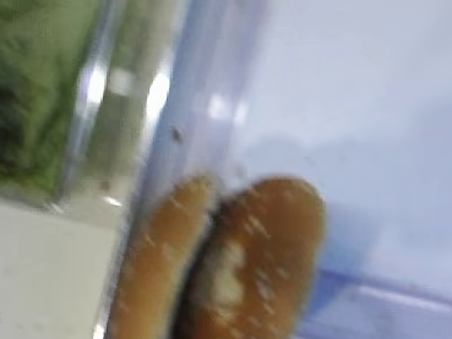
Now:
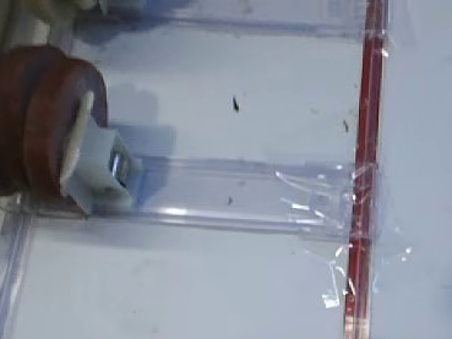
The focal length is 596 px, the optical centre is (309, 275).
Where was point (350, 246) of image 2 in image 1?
out of view
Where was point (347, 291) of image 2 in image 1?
out of view
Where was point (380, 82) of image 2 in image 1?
out of view
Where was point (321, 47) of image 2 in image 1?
out of view
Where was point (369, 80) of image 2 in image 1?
out of view
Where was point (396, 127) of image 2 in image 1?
out of view
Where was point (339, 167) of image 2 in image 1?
out of view
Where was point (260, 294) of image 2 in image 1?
out of view
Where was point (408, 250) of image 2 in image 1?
out of view
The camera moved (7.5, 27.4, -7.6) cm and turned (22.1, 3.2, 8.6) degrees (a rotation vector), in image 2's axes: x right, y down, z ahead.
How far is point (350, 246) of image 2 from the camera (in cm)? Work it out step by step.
Match in image 1: out of view, so can't triangulate
Depth by eye ≈ 28.5 cm
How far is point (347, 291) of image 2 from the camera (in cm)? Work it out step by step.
Match in image 1: out of view, so can't triangulate
Depth by eye ≈ 27.9 cm
